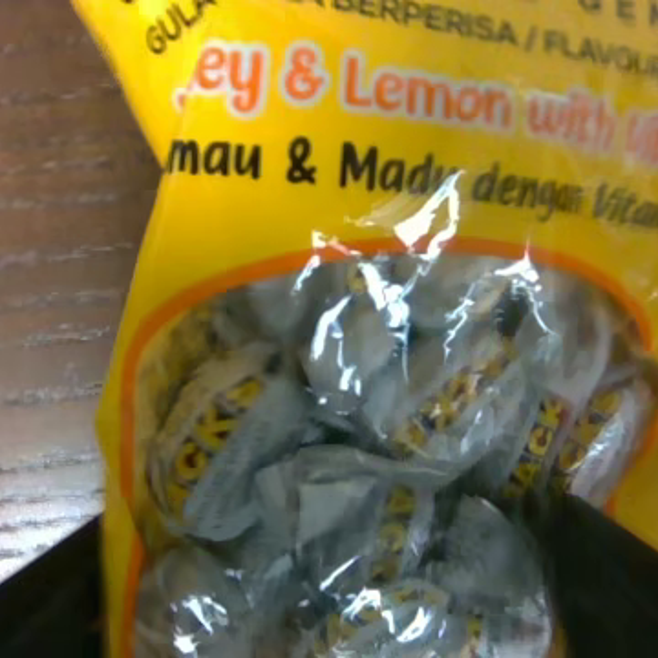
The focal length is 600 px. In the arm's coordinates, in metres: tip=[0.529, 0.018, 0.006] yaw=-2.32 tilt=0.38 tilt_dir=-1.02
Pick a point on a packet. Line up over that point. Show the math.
Packet: at (463, 167)
Spot straight below the gripper: (337, 544)
Error right in the picture ≈ 0.013 m
Error up in the picture ≈ 0.055 m
Picture right, in the arm's axes = (cos(yaw), sin(yaw)) = (cos(-2.32), sin(-2.32)) = (-0.681, -0.732)
Picture up, in the arm's axes = (-sin(yaw), cos(yaw)) = (0.732, -0.681)
Move = error right × picture right + error up × picture up = 0.013 × (-0.681, -0.732) + 0.055 × (0.732, -0.681) = (0.031, -0.047) m
Goal = tip + move = (0.529, 0.018) + (0.031, -0.047) = (0.560, -0.029) m
Length of the move = √(0.031² + (-0.047)²) = 0.056 m
Lined up to begin with (within 0.02 m)? 0.056 ≥ 0.02, so no
